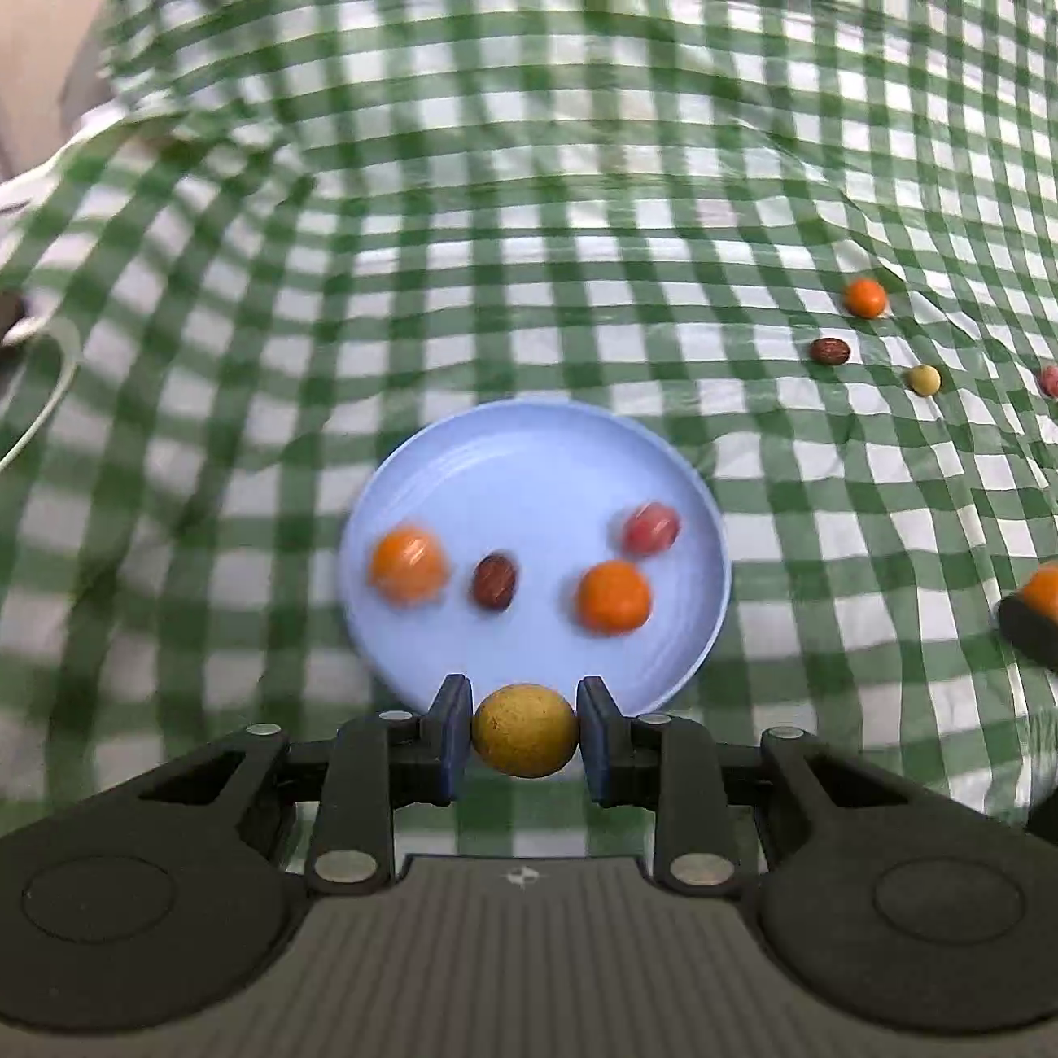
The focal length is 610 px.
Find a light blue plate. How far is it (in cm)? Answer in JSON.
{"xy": [538, 456], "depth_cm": 35.0}
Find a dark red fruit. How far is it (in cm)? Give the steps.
Position in the image: (495, 580)
Endpoints: (488, 610), (500, 554)
Apparent span = √((500 - 488)² + (610 - 554)²) = 57 px
Actual span ≈ 2.9 cm
Distance = focal length · actual span / apparent span = 610 · 2.9 / 57 = 31.0 cm
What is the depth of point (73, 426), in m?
0.242
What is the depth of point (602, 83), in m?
0.431
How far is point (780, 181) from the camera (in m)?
0.467
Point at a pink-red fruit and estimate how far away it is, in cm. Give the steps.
Position in the image: (649, 527)
Endpoints: (620, 544), (678, 516)
Apparent span = √((678 - 620)² + (544 - 516)²) = 64 px
Actual span ≈ 3.4 cm
Distance = focal length · actual span / apparent span = 610 · 3.4 / 64 = 32.4 cm
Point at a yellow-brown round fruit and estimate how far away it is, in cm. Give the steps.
Position in the image: (526, 733)
Endpoints: (525, 684), (525, 778)
Apparent span = 778 - 684 = 94 px
Actual span ≈ 2.1 cm
Distance = focal length · actual span / apparent span = 610 · 2.1 / 94 = 13.6 cm
